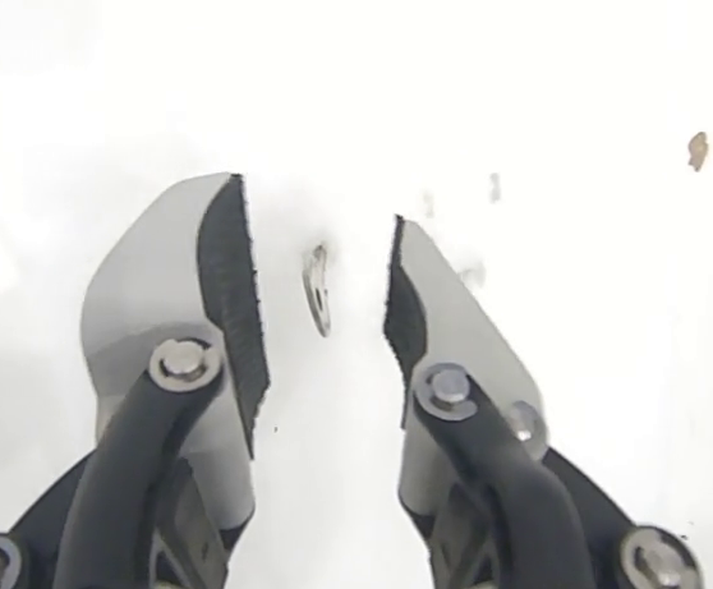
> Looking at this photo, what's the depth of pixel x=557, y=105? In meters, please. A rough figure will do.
0.19 meters
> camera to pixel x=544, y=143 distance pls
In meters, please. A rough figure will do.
0.19 meters
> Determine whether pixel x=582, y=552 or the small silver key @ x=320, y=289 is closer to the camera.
pixel x=582, y=552
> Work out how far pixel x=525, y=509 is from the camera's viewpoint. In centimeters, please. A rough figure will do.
8 centimeters
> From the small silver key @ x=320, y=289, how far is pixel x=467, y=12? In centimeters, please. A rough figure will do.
9 centimeters
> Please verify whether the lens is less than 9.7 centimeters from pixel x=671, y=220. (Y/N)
N
